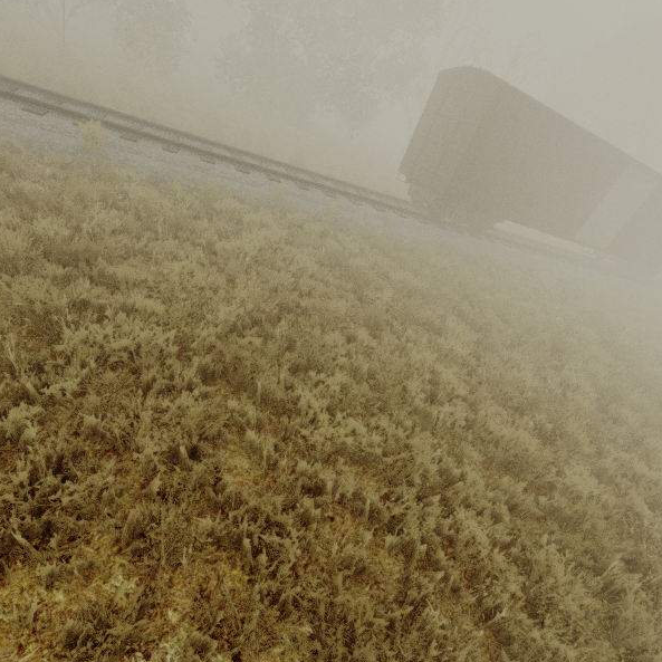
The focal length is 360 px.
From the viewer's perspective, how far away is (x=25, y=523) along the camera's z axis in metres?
2.60

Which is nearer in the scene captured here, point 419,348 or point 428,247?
point 419,348

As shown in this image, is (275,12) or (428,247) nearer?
(428,247)

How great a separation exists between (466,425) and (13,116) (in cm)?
1152

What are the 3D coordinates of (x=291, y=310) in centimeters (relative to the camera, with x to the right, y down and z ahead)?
(-73, -38, 669)

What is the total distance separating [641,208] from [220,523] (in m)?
21.3

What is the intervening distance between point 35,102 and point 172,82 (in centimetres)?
1788

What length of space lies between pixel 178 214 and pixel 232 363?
4157mm

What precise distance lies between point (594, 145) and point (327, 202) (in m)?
10.5

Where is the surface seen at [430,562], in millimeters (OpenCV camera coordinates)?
(1035, 2399, 3753)

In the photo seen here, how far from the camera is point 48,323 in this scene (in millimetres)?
4094

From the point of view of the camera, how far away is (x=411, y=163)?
14.2 metres

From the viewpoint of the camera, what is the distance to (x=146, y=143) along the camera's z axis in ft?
31.6

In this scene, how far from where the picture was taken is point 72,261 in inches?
212

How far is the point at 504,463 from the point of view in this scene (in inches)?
211

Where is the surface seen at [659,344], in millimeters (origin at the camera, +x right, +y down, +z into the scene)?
(10823, 431, 11726)

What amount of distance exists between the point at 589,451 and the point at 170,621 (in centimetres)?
569

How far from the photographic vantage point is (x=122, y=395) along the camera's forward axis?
151 inches

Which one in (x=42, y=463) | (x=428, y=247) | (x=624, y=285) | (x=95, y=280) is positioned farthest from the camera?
(x=624, y=285)

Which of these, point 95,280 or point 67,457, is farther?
point 95,280

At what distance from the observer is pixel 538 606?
11.9 feet

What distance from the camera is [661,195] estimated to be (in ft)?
53.0

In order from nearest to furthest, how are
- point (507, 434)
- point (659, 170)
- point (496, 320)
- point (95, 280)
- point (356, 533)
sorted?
point (356, 533) < point (507, 434) < point (95, 280) < point (496, 320) < point (659, 170)
